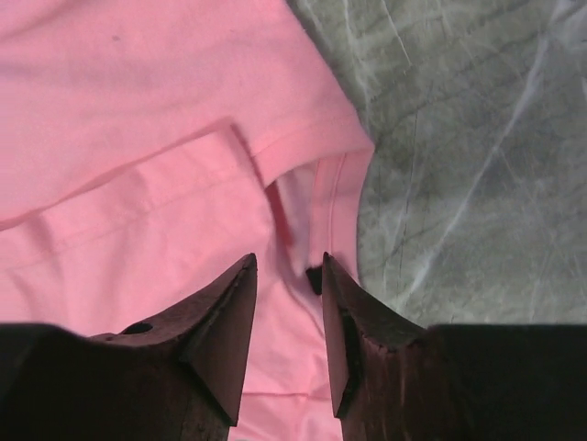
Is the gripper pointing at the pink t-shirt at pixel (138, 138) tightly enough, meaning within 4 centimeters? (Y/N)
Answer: N
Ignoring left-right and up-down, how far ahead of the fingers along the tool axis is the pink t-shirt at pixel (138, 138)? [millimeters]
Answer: 56
